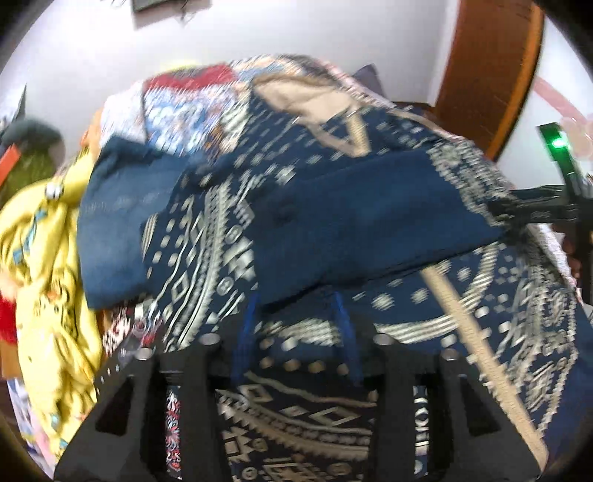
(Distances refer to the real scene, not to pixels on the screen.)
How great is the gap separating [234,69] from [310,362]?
2.178 feet

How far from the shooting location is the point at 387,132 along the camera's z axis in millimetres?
231

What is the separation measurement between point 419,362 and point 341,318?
0.134 feet

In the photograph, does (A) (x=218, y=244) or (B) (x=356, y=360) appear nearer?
(B) (x=356, y=360)

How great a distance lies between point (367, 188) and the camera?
20.6 centimetres

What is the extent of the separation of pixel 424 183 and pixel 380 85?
1.458 m

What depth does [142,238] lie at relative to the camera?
19.7cm

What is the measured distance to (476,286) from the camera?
0.147m

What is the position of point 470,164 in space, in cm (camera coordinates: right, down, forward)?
(23.0, -10.0, 22.7)

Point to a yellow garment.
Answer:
(48, 260)

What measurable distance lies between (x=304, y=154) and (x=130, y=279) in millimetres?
232

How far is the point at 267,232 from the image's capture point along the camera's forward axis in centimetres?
18.7

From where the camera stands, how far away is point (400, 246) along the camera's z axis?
17.5cm

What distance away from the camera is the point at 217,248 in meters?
0.187

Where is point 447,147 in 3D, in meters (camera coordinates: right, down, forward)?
(0.202, -0.123, 0.239)

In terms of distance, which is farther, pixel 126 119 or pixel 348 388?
pixel 126 119

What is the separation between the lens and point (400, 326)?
0.444 feet
